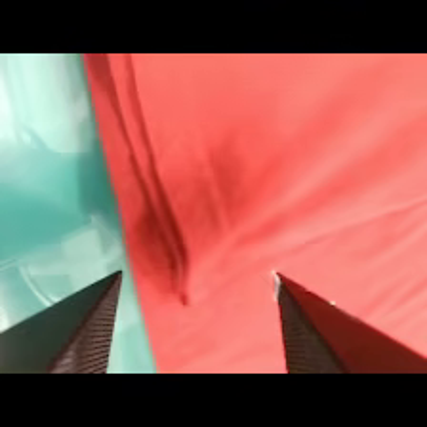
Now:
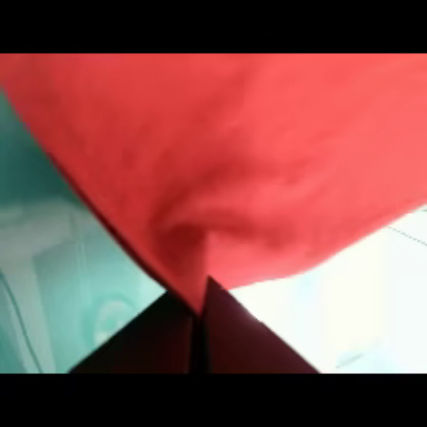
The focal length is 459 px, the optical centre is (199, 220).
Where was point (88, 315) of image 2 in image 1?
out of view
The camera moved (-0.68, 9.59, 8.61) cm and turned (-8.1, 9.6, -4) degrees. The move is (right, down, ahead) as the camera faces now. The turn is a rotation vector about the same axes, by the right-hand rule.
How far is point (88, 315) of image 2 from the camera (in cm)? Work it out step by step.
Match in image 1: out of view, so can't triangulate
Depth ≈ 23.5 cm
